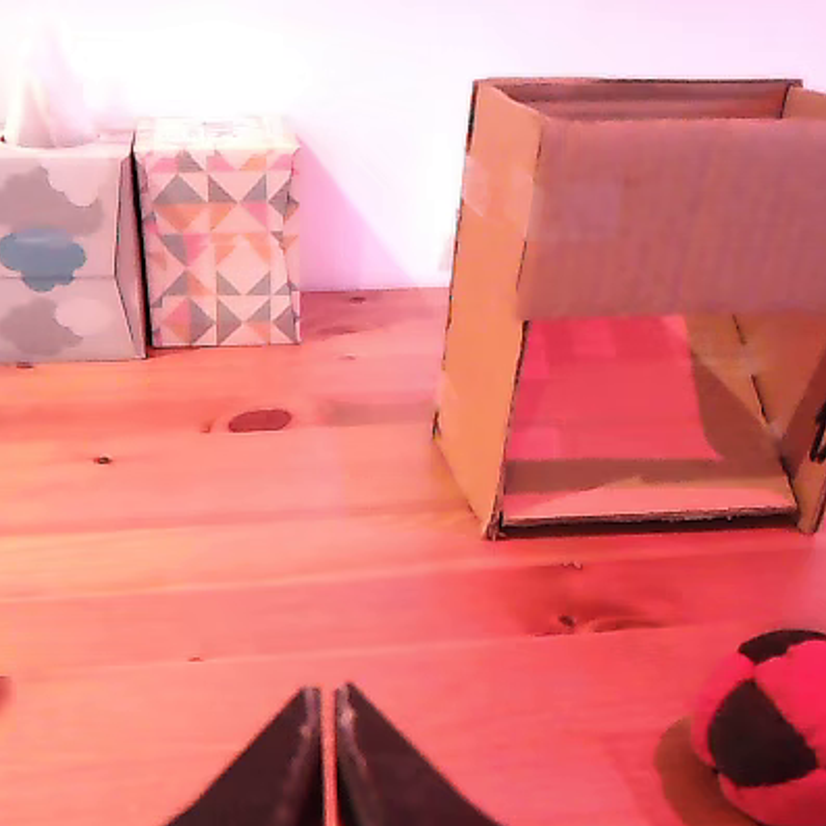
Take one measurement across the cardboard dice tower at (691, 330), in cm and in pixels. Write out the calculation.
True size ≈ 20.2 cm
Endpoints: (690, 518), (693, 81)
Size in the image = sqrt((693 - 690)^2 + (518 - 81)^2) = 437 px
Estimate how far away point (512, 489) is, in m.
0.430
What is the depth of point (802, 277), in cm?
36.9
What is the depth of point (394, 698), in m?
0.338
